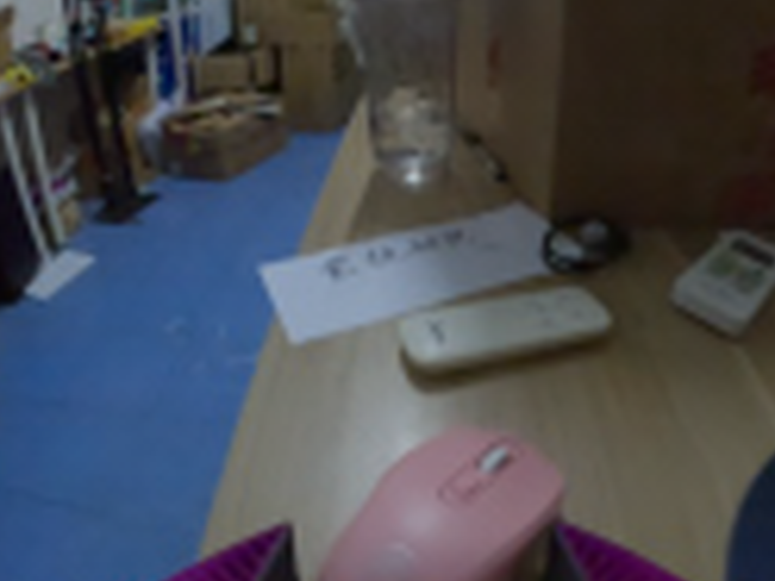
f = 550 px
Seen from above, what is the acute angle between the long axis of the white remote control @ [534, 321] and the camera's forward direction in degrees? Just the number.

78

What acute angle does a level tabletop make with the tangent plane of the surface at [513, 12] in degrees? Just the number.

89

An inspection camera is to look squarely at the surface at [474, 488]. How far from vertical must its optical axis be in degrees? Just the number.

7

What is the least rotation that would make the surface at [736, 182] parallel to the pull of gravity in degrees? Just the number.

1

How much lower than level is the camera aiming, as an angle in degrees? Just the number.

34

